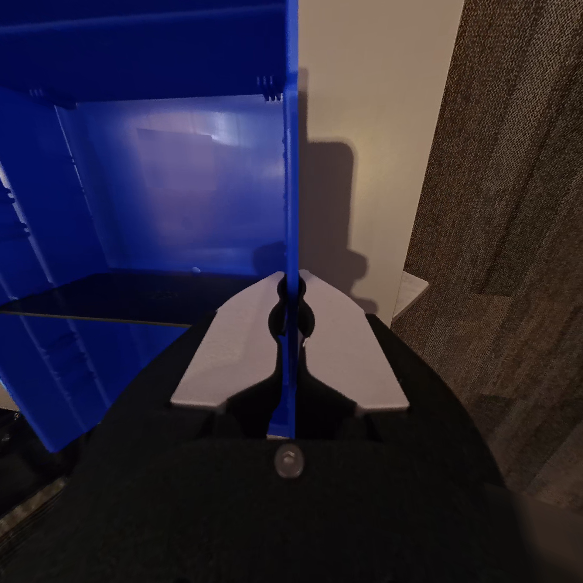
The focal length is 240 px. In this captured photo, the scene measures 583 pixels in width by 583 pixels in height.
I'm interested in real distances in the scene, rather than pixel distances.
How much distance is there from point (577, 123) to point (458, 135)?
1.012 ft

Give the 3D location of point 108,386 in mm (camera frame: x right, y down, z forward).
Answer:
(-186, 97, 248)

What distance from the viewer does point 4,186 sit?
163mm

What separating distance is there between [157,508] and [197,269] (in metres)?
0.201

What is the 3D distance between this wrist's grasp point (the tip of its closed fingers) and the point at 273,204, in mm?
77

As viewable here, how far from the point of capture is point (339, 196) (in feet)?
0.609

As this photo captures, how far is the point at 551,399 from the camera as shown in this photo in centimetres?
108.8

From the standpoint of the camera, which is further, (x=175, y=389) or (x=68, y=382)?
(x=68, y=382)

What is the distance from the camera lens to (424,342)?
1.064 meters

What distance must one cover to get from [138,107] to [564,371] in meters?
1.584

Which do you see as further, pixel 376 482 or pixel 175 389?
pixel 175 389

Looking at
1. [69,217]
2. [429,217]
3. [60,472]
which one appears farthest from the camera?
[429,217]

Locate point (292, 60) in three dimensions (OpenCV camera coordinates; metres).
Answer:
(0.000, -0.079, 0.083)

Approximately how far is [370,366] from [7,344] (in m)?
0.247

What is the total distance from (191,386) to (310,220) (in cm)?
15.9

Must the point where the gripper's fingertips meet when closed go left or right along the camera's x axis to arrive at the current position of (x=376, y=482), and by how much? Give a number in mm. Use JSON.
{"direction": "right", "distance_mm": 16}

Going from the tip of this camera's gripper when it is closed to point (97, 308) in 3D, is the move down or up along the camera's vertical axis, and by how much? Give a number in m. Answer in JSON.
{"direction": "down", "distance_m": 0.020}

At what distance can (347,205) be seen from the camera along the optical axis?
0.187 metres

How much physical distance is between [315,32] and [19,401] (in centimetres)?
33.1

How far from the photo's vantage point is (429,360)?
1.099 meters

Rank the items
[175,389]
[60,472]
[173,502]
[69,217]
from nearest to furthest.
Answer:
[173,502] < [175,389] < [69,217] < [60,472]

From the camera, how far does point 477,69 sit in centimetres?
67.3

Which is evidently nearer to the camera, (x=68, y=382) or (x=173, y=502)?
(x=173, y=502)

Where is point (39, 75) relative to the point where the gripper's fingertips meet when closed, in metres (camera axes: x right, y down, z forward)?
(-0.152, -0.121, 0.004)

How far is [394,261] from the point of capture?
200mm

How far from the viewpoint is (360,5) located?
5.54 inches

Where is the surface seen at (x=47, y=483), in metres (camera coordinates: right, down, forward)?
(-0.428, 0.337, 0.429)
